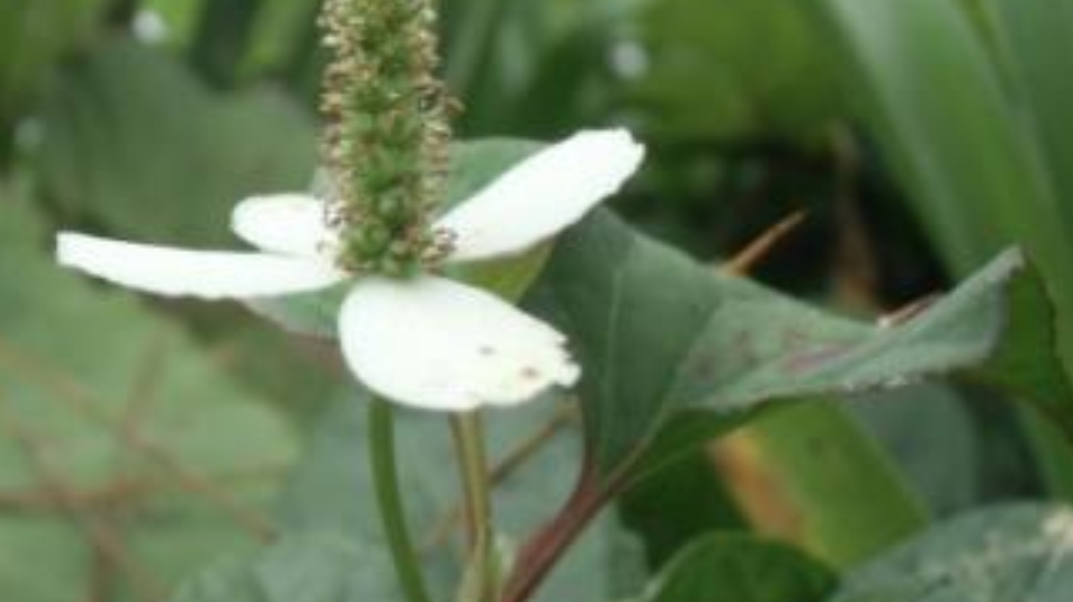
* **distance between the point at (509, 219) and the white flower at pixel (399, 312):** 0.009 m
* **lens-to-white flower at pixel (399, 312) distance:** 0.151 m
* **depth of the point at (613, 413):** 0.159 m
